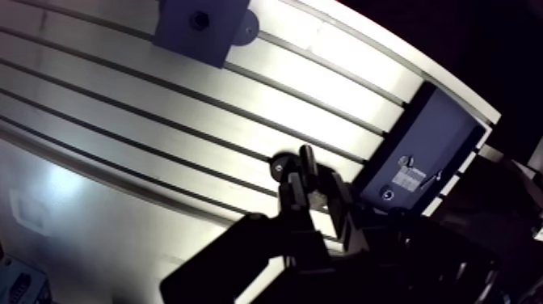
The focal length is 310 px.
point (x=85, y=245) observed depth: 504 mm
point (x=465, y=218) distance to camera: 1844 mm
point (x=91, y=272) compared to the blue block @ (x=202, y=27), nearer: the blue block @ (x=202, y=27)
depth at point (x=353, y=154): 418 mm
